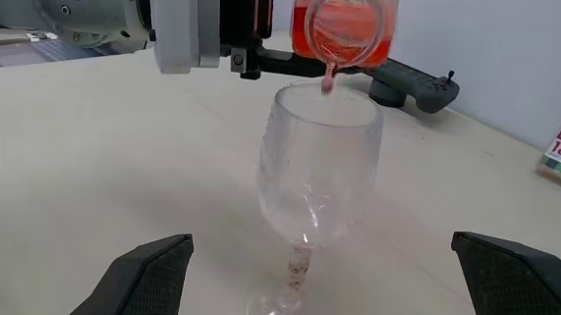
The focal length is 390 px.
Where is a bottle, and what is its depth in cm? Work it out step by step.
Pixel: (345, 16)
Opposite edges: (293, 21), (394, 29)
Apparent size = √((394 − 293)² + (29 − 21)²) = 101 px
Actual size ≈ 5.2 cm
Depth = focal length × actual size / apparent size = 390 × 5.2 / 101 = 20.1 cm
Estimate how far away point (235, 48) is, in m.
0.211
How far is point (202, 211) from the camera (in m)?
0.376
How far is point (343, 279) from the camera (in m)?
0.330
